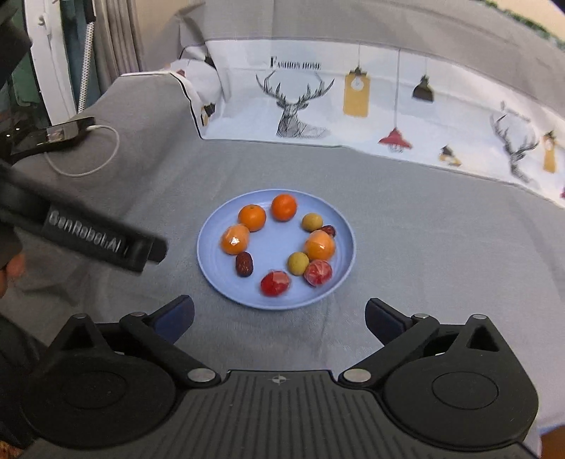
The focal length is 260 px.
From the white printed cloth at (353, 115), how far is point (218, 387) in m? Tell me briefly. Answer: Around 0.624 m, point to point.
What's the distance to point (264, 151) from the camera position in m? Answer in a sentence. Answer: Its depth is about 0.519 m.
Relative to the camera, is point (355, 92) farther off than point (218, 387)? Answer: Yes
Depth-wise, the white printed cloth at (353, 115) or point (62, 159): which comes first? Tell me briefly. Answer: Looks like point (62, 159).
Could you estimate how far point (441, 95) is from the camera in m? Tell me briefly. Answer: 0.483 m or so.
